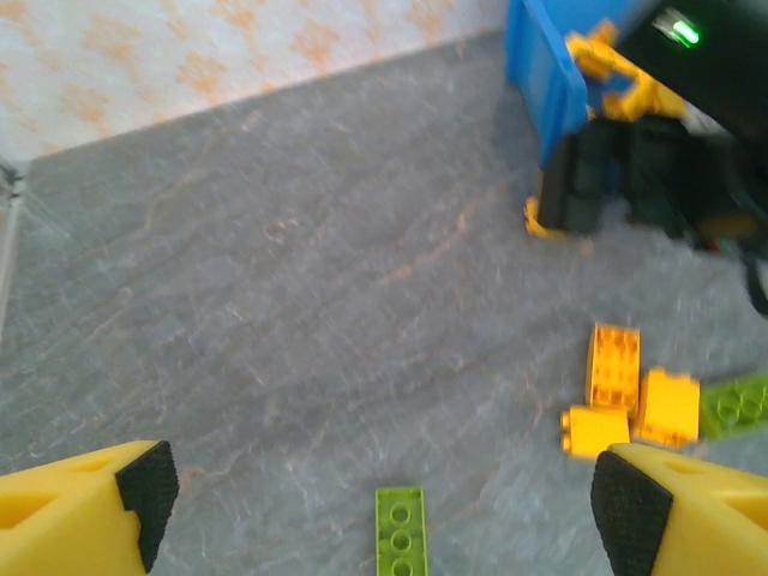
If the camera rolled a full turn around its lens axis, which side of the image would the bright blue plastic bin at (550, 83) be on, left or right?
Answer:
Right
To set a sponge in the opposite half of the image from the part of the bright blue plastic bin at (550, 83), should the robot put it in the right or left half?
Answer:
Left
